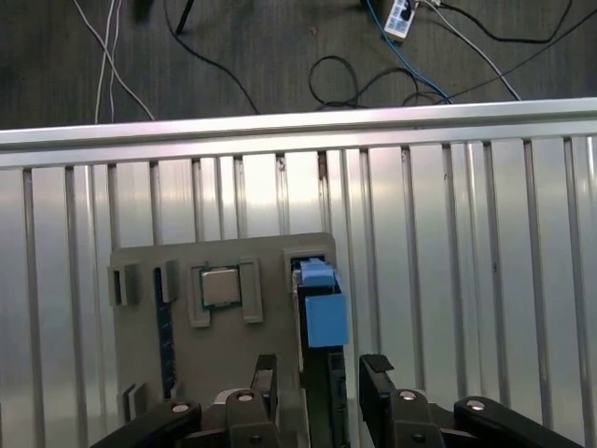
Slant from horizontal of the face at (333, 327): 2°
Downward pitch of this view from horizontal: 88°
